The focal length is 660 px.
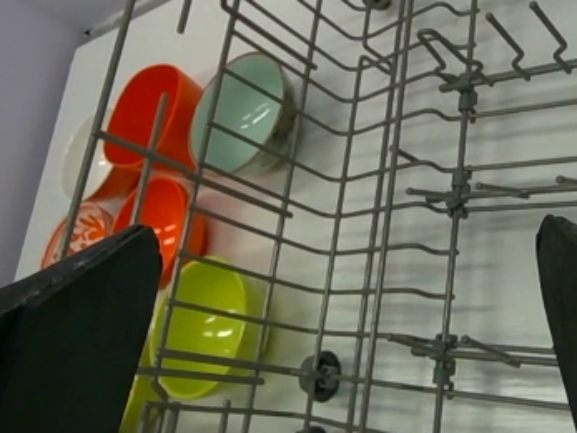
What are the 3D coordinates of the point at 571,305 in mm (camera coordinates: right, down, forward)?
(54, 17, 122)

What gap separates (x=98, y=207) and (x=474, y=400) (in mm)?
480

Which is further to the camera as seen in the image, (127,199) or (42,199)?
(42,199)

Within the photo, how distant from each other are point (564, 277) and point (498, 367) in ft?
0.995

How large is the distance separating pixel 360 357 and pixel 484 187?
0.152 m

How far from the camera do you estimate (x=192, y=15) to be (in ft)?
2.641

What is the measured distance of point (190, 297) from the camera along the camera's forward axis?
589mm

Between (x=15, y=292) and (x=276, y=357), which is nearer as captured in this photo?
(x=15, y=292)

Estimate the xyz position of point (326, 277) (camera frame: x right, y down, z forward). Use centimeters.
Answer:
(3.1, 4.6, 51.5)

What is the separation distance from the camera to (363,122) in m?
0.557

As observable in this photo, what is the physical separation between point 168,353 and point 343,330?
15.0 centimetres

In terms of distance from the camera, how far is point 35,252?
0.882 m

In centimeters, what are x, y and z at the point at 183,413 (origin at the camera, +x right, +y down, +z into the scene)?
(-8.8, 16.8, 60.1)

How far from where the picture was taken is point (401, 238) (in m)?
0.491

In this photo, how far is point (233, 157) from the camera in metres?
0.604

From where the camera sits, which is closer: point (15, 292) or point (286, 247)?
point (15, 292)

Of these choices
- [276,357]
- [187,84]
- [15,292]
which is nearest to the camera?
[15,292]

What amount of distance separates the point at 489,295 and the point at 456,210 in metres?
0.062

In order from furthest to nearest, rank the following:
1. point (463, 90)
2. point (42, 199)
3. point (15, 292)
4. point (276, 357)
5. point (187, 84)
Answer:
point (42, 199)
point (187, 84)
point (276, 357)
point (463, 90)
point (15, 292)

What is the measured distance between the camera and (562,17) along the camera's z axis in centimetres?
44.5

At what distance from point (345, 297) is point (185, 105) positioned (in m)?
0.251

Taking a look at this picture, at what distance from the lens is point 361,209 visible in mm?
531

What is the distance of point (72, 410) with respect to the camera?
0.115 metres
